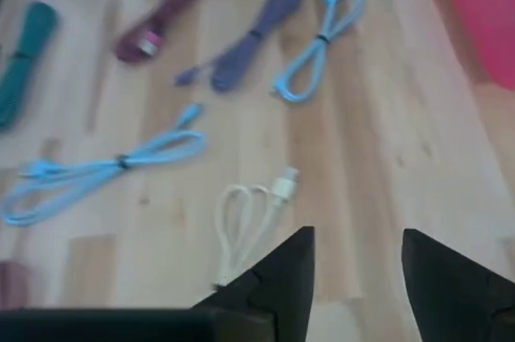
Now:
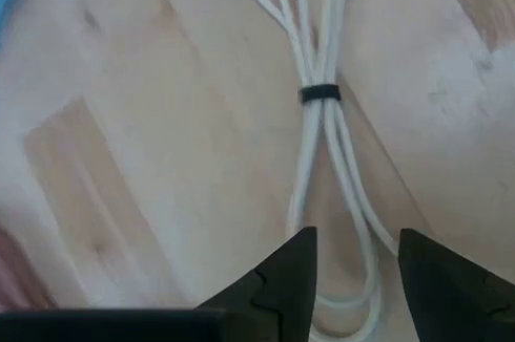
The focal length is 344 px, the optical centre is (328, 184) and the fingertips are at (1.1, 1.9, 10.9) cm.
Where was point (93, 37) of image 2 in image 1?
[139, 210]
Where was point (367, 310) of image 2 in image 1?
out of view
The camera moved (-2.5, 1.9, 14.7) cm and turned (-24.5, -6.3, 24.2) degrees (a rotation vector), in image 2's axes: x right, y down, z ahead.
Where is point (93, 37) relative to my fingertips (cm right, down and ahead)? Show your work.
Same point in image 1: (139, 210)
Lens distortion: small
With the camera's turn undone = (139, 210) rotated by (24.5, 6.3, -24.2) degrees = (179, 132)
Disparity in y = 132 - 37 = 95 px
Pixels from centre = 132 - 184 = -52 px
Depth = (focal length · move down - pixels from centre · move ahead) / disparity = (344 · 1.9 - (-52) · 14.7) / 95 = (653.6 - (-764.4)) / 95 = 1418 / 95 = 14.9 cm
Right of the camera ≈ -10.3 cm
Down from the camera ≈ -6.5 cm
Offset = (right, down, depth) - fingertips = (-10.3, -6.5, 14.9) - (1.1, 1.9, 10.9) = (-11.4, -8.4, 4.0) cm
Between the fingers? no
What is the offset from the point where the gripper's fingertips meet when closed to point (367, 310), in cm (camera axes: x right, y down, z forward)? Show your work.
Same point in image 1: out of view, so can't triangulate
Estimated depth ≈ 11.9 cm
Right of the camera = (x - centre x) · depth / focal length = (367 - 328) · 11.9 / 344 = 1.3 cm
Down from the camera = (y - centre y) · depth / focal length = (310 - 184) · 11.9 / 344 = 4.4 cm
Offset = (right, down, depth) - fingertips = (1.3, 4.4, 11.9) - (1.1, 1.9, 10.9) = (0.2, 2.5, 1.0) cm
Between the fingers? no
